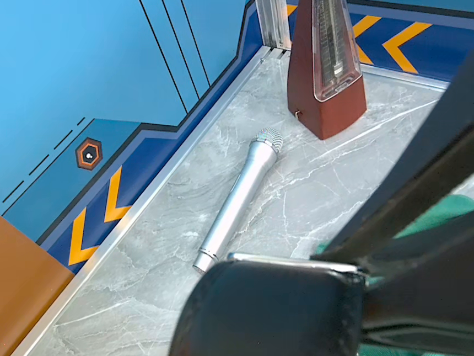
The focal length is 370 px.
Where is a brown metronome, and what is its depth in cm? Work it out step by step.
Pixel: (324, 86)
Edge pixels: (290, 60), (357, 51)
Size in the image = sqrt((357 - 290)**2 + (60 - 51)**2) = 68 px
Physical size ~ 9.6 cm
Distance from the camera = focal length * physical size / size in the image = 370 * 9.6 / 68 = 52.2 cm
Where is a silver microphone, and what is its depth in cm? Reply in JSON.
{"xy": [265, 146], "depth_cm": 55.9}
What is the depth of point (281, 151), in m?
0.603
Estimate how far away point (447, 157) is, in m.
0.074
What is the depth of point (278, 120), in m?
0.642
